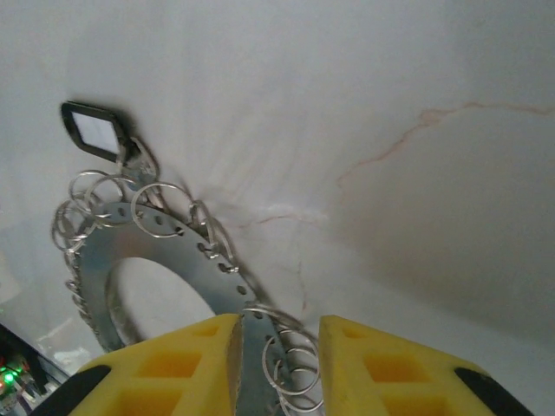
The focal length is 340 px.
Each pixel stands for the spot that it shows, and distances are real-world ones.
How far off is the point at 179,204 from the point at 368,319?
0.272ft

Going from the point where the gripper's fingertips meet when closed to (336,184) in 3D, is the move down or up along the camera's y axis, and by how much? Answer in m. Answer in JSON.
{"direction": "up", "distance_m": 0.040}

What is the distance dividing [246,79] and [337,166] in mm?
37

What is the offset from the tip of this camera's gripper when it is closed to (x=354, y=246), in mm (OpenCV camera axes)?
(22, -22, 9)

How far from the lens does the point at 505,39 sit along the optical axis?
66 millimetres

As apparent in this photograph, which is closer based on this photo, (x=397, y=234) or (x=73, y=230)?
(x=397, y=234)

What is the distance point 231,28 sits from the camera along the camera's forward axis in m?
0.095

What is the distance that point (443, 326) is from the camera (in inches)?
3.85

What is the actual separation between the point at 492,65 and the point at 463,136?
1.5cm

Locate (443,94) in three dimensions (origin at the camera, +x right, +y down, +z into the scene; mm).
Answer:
(37, -25, 75)

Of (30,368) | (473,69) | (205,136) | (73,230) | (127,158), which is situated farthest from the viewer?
(30,368)

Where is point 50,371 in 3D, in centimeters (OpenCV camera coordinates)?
(-24.1, 17.5, 36.2)

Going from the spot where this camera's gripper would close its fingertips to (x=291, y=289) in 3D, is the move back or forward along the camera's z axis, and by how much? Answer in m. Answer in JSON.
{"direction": "forward", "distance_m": 0.030}

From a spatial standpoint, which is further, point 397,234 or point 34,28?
point 34,28

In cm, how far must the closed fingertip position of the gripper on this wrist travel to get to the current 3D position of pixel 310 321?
3.5

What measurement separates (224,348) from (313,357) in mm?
73

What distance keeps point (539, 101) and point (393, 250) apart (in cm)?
4.8

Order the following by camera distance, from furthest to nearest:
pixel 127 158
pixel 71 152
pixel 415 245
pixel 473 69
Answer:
pixel 71 152 → pixel 127 158 → pixel 415 245 → pixel 473 69

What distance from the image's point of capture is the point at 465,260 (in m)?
0.087

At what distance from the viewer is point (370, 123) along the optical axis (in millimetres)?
86

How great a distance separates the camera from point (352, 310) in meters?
0.113

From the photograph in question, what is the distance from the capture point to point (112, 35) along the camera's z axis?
0.392 ft

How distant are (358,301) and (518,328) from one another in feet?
0.140

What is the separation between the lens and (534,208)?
75mm

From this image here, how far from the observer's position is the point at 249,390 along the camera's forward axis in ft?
0.533

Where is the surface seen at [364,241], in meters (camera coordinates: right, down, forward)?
(0.026, 0.010, 0.100)

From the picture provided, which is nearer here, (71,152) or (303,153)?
(303,153)
